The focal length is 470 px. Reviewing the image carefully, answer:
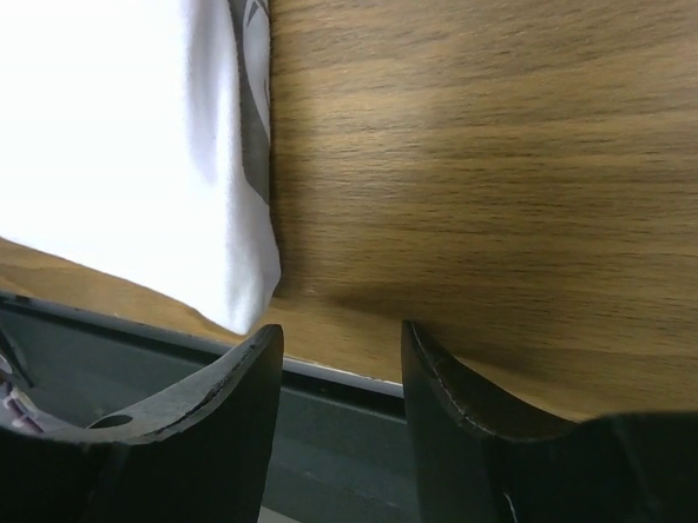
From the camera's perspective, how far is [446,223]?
120mm

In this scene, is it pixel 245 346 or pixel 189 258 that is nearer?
pixel 245 346

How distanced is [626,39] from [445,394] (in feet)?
0.24

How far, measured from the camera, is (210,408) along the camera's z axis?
8.1cm

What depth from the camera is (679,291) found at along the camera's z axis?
0.10 metres

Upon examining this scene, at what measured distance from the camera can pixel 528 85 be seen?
0.307ft

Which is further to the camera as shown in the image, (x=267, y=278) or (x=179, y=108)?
(x=267, y=278)

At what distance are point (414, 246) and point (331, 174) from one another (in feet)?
0.10

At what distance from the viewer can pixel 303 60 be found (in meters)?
0.11

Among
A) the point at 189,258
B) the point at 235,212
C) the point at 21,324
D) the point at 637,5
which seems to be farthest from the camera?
the point at 21,324

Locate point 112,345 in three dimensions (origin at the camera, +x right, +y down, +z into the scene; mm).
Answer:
(-131, 47, 257)

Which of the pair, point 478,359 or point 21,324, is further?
point 21,324

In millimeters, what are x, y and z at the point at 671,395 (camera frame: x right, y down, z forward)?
(83, 34, 116)

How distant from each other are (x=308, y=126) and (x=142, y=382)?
207mm

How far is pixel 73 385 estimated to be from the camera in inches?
12.82

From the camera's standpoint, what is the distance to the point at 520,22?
3.48 inches

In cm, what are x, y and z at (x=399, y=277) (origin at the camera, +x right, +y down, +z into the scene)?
(1.5, 0.5, 13.7)

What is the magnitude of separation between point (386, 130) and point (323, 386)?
11.4cm

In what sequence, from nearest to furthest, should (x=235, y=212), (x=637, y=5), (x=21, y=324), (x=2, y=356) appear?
(x=637, y=5), (x=235, y=212), (x=21, y=324), (x=2, y=356)

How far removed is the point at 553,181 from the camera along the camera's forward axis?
102mm

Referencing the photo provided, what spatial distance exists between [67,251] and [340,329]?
0.12 m

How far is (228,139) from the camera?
11.9 centimetres

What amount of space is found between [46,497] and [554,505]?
4.8cm
